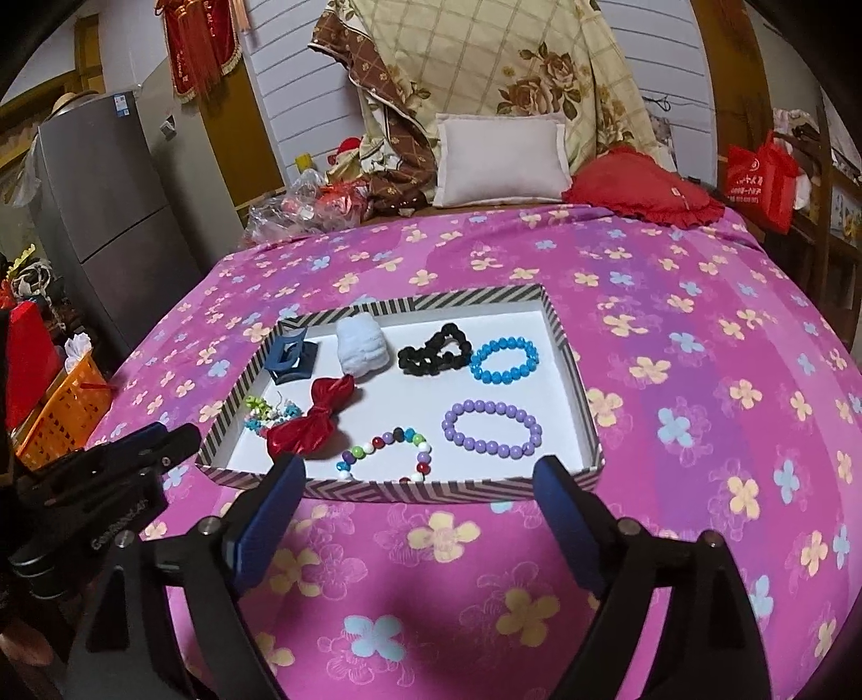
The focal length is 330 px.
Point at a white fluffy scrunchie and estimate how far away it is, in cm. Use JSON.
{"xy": [362, 344], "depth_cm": 31.2}
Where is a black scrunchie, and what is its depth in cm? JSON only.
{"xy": [433, 350], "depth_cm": 33.2}
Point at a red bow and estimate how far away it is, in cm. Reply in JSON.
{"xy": [312, 423], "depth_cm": 27.2}
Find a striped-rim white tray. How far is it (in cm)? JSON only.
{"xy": [398, 491], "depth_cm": 20.4}
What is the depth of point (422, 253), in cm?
52.0
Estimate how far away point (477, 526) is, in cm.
19.8
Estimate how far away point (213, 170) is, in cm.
118.6
